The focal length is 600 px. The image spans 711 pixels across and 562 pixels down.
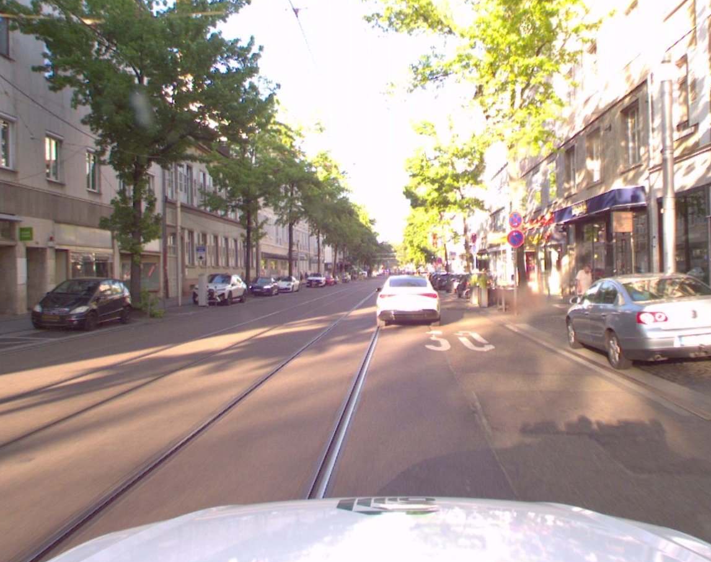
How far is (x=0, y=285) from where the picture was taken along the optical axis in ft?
76.6

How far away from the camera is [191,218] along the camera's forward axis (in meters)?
42.6

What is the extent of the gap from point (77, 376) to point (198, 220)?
116 ft

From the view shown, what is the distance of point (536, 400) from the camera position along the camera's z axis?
703 centimetres

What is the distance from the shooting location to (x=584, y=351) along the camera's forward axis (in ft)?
37.0

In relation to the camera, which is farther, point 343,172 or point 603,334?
point 343,172

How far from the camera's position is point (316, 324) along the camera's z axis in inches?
721

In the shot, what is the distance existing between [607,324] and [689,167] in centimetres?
961

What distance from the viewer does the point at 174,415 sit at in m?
6.83

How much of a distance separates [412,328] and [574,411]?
32.0 ft

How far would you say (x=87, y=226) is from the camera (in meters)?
28.5

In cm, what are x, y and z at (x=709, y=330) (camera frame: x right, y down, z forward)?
(508, 69, 839)

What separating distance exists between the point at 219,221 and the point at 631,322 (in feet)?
143

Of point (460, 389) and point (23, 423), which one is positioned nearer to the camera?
point (23, 423)

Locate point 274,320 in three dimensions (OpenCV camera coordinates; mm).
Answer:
(-2673, 1316, 20632)

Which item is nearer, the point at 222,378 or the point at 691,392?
the point at 691,392

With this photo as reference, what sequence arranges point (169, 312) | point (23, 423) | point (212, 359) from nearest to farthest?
point (23, 423), point (212, 359), point (169, 312)

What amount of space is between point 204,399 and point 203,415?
95 cm

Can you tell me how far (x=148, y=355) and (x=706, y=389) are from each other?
992 centimetres

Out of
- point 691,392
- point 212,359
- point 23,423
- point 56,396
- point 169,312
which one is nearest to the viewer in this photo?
point 23,423

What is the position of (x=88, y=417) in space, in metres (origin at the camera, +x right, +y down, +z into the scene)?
(-3.04, 1.54, 7.07)

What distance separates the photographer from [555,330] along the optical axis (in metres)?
14.9

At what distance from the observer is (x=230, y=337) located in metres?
15.7
